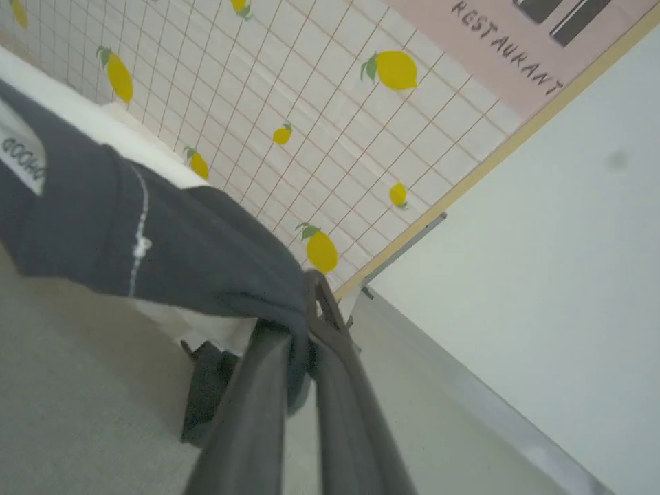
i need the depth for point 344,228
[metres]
0.688 metres
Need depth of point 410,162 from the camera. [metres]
0.579 metres
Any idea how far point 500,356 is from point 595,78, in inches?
27.4 inches
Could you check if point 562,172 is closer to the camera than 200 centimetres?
Yes
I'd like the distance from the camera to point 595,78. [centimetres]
45.1 centimetres
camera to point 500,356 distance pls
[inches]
36.5 inches
